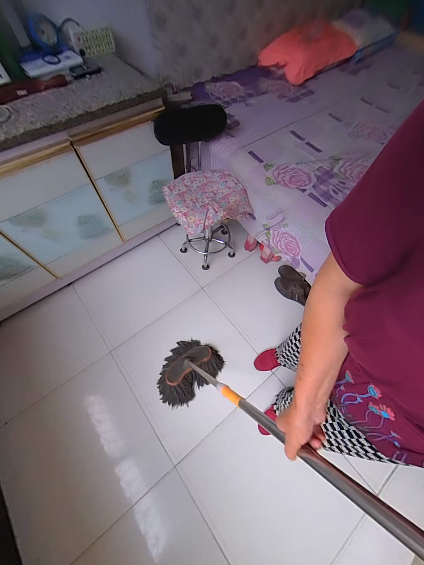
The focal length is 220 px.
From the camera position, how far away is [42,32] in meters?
0.782

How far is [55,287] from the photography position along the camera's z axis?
128.3 centimetres

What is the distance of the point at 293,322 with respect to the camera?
1.272m

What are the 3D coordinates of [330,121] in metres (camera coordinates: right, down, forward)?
(0.652, -0.889, 1.215)

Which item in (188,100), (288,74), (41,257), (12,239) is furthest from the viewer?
(288,74)

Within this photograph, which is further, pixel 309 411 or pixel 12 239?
pixel 12 239

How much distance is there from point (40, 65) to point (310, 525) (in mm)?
2017

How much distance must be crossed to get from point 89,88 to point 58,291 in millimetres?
1038

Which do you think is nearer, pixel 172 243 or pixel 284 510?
pixel 284 510

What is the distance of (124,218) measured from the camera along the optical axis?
1.210 meters

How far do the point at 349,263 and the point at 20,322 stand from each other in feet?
5.301

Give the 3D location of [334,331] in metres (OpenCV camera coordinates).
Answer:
(0.185, 0.075, 0.334)

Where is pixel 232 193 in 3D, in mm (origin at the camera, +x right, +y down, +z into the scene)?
(101, -437, 1082)

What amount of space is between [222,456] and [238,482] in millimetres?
112

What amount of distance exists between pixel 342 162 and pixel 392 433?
112.9 cm

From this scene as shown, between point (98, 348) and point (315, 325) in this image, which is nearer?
point (315, 325)

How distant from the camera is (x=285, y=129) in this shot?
1.142 metres

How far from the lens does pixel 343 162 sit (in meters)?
1.045

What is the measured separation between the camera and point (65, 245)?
1.086 metres

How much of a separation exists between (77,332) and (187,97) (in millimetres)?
1543

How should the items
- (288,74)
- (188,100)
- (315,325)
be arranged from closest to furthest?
1. (315,325)
2. (188,100)
3. (288,74)

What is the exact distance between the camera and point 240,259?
1.480 m

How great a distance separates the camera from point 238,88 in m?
1.276
